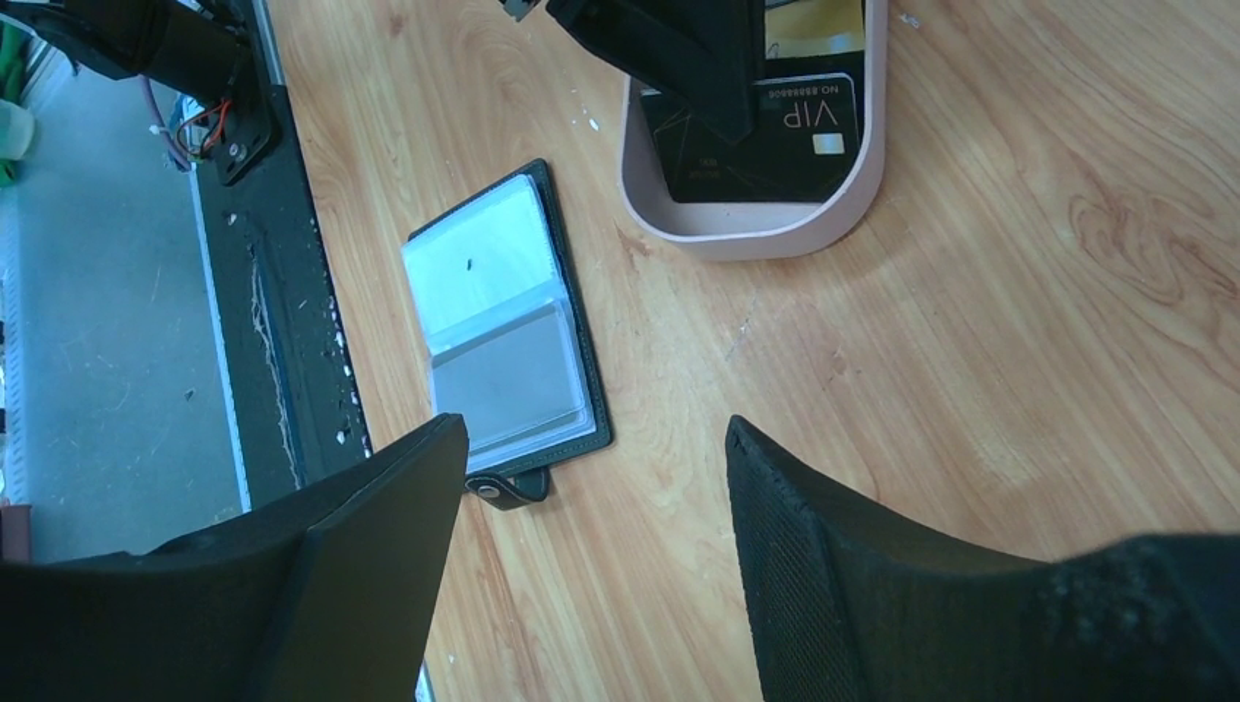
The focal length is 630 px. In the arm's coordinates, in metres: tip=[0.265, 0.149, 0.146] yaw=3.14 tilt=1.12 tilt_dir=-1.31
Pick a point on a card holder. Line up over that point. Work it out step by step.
Card holder: at (489, 259)
Going straight down, the gripper lands at: (749, 447)
Offset right in the picture ≈ -0.133 m
Offset up in the picture ≈ 0.100 m
Picture right, in the arm's axes = (cos(yaw), sin(yaw)) = (cos(3.14), sin(3.14)) = (-1.000, 0.002)
Picture up, in the arm's axes = (-sin(yaw), cos(yaw)) = (-0.002, -1.000)
Move = offset right * picture right + offset up * picture up = -0.133 * (-1.000, 0.002) + 0.100 * (-0.002, -1.000) = (0.133, -0.100) m
New position = tip + move = (0.265, 0.149) + (0.133, -0.100) = (0.398, 0.049) m
Distance to move = sqrt(0.133^2 + (-0.100)^2) = 0.166 m
Already lined up (within 0.02 m)? 0.166 >= 0.02, so no
